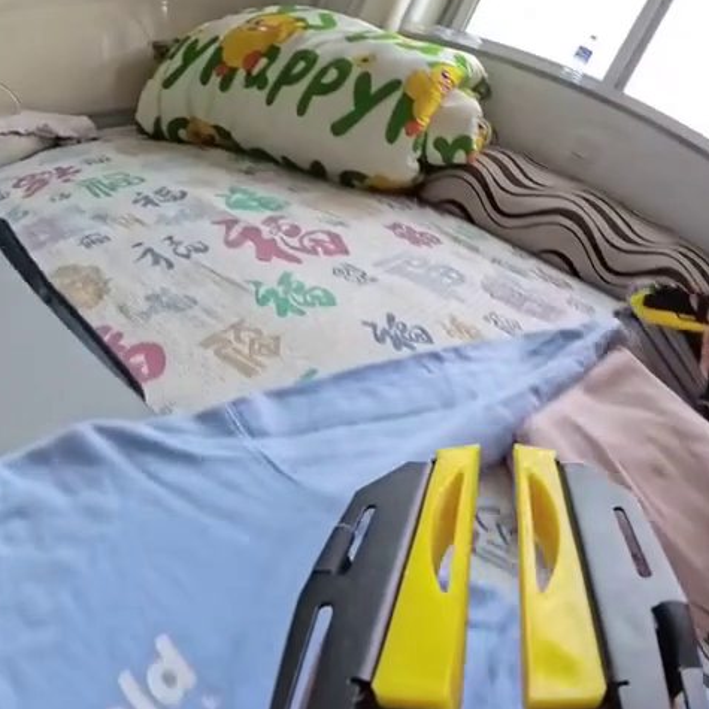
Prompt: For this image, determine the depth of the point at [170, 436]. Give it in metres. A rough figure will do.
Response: 0.31

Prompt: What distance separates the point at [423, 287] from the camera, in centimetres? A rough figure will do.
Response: 66

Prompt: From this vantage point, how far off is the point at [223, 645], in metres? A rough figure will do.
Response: 0.19

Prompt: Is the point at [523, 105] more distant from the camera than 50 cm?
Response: Yes.

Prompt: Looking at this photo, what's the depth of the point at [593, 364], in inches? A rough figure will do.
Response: 18

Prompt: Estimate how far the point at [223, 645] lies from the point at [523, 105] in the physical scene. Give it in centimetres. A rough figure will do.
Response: 157

